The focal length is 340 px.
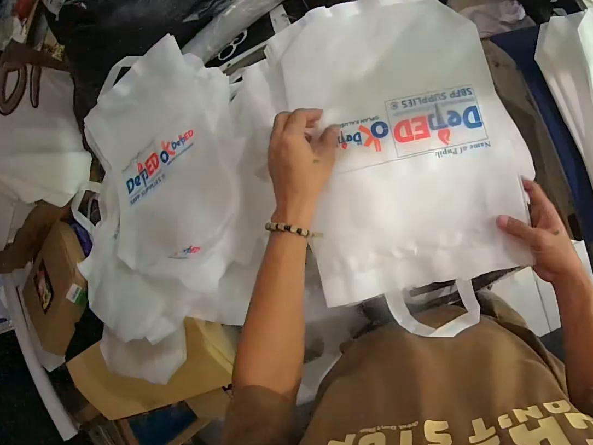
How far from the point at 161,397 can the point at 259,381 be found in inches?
16.41

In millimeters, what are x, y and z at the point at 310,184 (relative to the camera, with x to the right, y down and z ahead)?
(15, -45, 398)

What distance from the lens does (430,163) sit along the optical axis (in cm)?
41.8

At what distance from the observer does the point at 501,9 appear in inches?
17.71

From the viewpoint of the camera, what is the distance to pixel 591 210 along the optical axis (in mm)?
348

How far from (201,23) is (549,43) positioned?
637 mm

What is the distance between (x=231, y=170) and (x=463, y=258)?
1.341 feet

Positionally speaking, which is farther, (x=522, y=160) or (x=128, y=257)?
(x=128, y=257)

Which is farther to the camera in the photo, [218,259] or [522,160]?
[218,259]

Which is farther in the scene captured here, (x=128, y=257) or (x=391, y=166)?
(x=128, y=257)

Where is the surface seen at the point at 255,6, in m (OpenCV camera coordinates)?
(-0.121, -0.443, 0.603)

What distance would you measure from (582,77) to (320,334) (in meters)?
0.62

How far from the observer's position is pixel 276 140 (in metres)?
0.41

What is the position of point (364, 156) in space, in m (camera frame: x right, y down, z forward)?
(0.088, -0.088, 0.441)

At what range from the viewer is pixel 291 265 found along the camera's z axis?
38.4 cm

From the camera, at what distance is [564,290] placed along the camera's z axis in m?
0.31

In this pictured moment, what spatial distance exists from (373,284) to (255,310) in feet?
0.55

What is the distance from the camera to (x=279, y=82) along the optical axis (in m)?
0.50

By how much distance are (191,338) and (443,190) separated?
1.631 feet

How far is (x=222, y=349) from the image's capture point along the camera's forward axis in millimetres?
594

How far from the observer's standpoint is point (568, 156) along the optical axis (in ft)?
1.17
